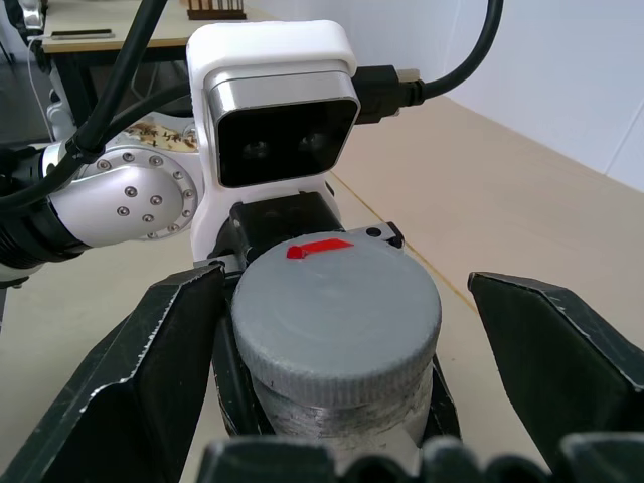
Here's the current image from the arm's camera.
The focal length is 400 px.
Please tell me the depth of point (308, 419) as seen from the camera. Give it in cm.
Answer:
About 8.0cm
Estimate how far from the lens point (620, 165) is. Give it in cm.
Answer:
About 59.4cm
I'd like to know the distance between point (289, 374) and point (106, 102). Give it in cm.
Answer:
About 10.9cm
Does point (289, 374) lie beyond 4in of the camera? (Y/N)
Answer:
N
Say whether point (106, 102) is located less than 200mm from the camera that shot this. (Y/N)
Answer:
Y
